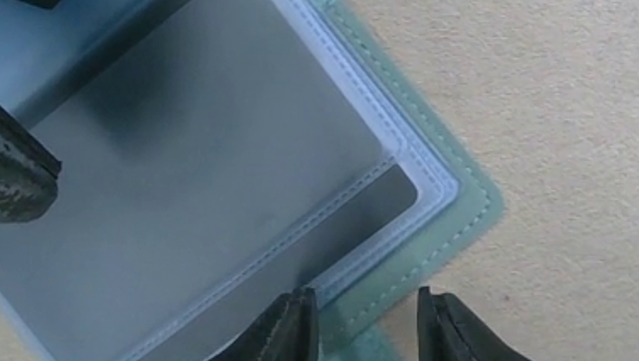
Query: How far off is the spot at [568, 195] from the spot at [573, 53]? Measure in millimetres. Leave out the unit.
Result: 31
Query: From this vantage point, how far off is the spot at [250, 131]? Measure in millimetres. Leave out the unit.
Result: 157
Query: Looking at this photo, what's the depth of the spot at [472, 282]? Measure in millimetres. Leave out the unit.
Result: 165
Query: How far does the spot at [568, 195] lie from the point of view of this shot? Measure in millimetres. Leave out the unit.
Result: 159
Query: Quick one: depth of the spot at [507, 251]? Measure in millimetres. Leave out the unit.
Result: 163
Query: Say the depth of the spot at [573, 53]. Measure in millimetres. Leave out the unit.
Result: 153
